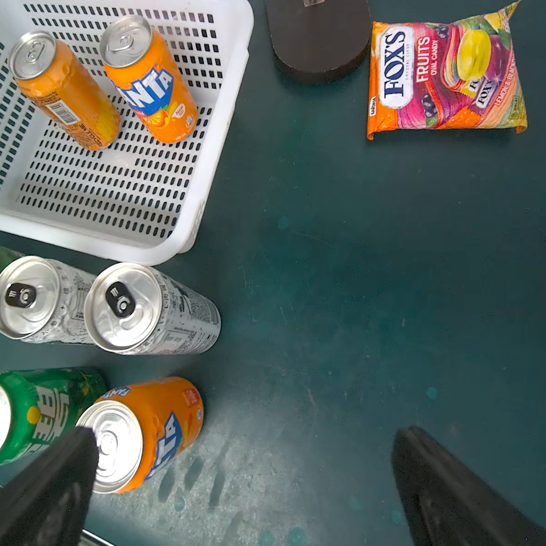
If the picture were gradually cropped from its left side, which of the orange can at column 144, row 419 or the green can at column 15, row 411 would survive longer? Format: JSON
=> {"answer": "the orange can"}
If x were measured rightward from the left edge, which of the orange can at column 144, row 419 and the image centre would have the higher x, the object or the centre? Format: JSON
=> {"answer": "the centre"}
Does dragging the green can at column 15, row 411 rightward take it away from the middle of the image? Format: JSON
=> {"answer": "no"}
